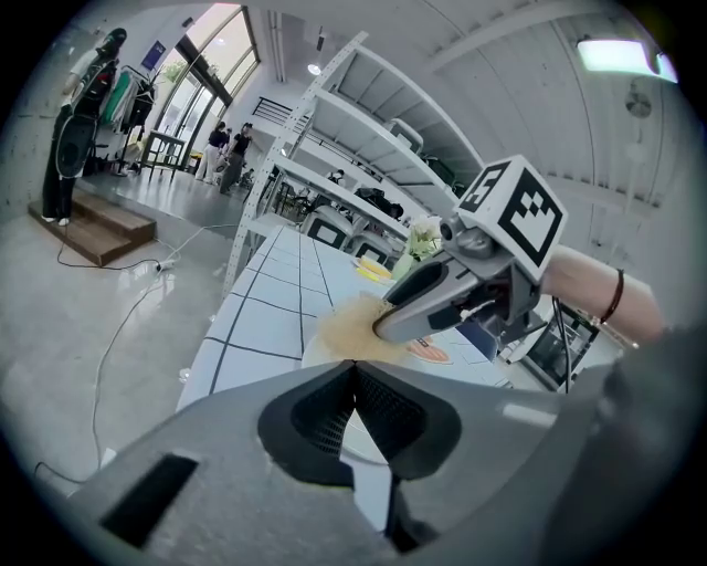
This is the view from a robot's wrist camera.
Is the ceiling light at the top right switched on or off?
Switched on
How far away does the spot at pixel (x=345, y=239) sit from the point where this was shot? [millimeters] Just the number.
1094
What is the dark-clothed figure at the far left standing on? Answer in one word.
Platform
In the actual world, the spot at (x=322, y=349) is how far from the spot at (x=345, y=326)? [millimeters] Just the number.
31
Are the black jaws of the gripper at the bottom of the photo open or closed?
Closed, tips together
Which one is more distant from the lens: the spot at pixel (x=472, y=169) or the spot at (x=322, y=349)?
spot at pixel (x=472, y=169)
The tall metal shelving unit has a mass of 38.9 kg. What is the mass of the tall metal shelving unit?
38.9 kg
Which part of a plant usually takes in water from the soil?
The roots
